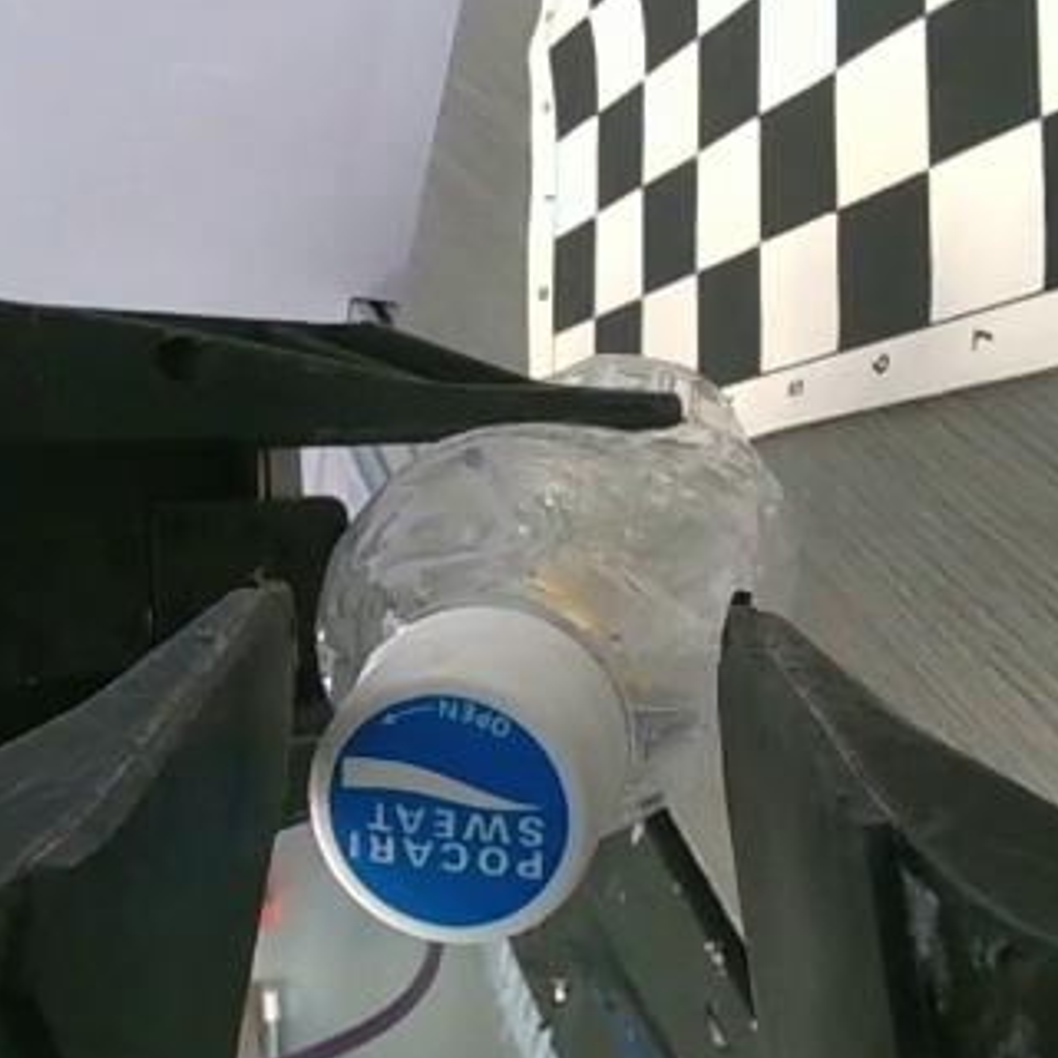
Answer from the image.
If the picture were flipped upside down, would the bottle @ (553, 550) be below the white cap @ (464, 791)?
yes

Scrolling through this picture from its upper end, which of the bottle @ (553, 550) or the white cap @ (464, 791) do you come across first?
the bottle

